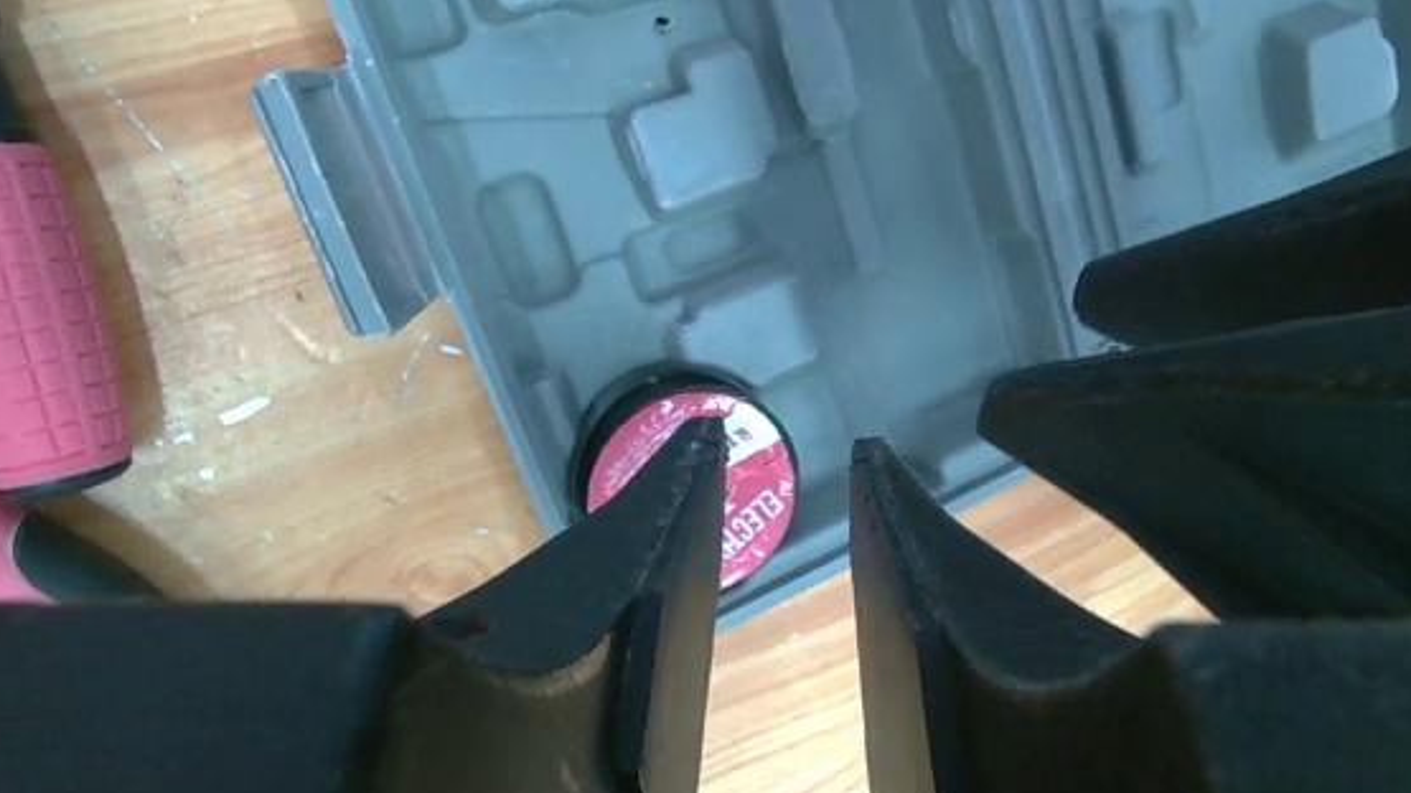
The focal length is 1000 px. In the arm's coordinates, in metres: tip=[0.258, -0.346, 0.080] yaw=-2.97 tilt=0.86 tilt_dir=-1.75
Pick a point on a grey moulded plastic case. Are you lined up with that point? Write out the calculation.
Grey moulded plastic case: at (776, 36)
Spot straight below the gripper: (704, 411)
Offset right in the picture ≈ 0.016 m
Offset up in the picture ≈ 0.072 m
Picture right, in the arm's axes = (cos(yaw), sin(yaw)) = (cos(-2.97), sin(-2.97)) = (-0.985, -0.171)
Picture up, in the arm's axes = (-sin(yaw), cos(yaw)) = (0.171, -0.985)
Move = offset right · picture right + offset up · picture up = 0.016 · (-0.985, -0.171) + 0.072 · (0.171, -0.985) = (-0.003, -0.074) m
Target = tip + move = (0.258, -0.346) + (-0.003, -0.074) = (0.255, -0.420) m
Length of the move = √((-0.003)² + (-0.074)²) = 0.074 m
Lined up (within 0.02 m)? 0.074 ≥ 0.02, so no
